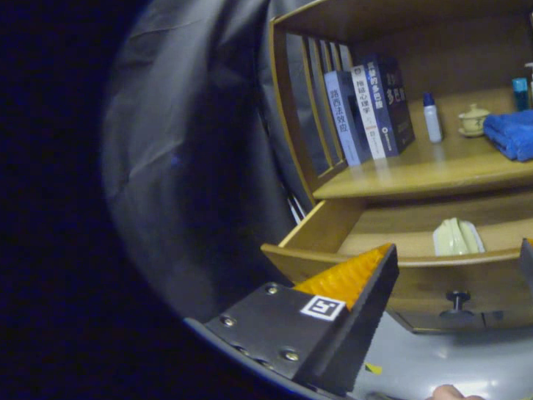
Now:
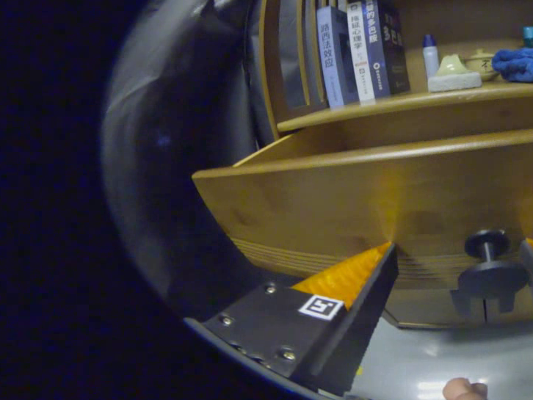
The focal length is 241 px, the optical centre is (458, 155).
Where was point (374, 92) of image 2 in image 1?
[385, 153]
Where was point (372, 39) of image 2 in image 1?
[378, 105]
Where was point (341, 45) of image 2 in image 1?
[351, 106]
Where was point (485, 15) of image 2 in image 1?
[479, 64]
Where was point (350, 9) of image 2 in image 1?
[354, 73]
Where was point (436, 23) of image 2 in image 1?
[435, 72]
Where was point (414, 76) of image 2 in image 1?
[418, 129]
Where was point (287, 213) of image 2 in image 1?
hidden
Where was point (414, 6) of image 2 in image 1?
[412, 58]
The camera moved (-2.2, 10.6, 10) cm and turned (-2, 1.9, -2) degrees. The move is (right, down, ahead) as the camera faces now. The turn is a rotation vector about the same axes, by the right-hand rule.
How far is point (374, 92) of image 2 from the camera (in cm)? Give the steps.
Match in image 1: (385, 153)
Lens distortion: too large to triangulate
Estimated depth: about 43.9 cm
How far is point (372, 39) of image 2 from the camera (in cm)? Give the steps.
Match in image 1: (378, 105)
Lens distortion: too large to triangulate
Estimated depth: about 39.5 cm
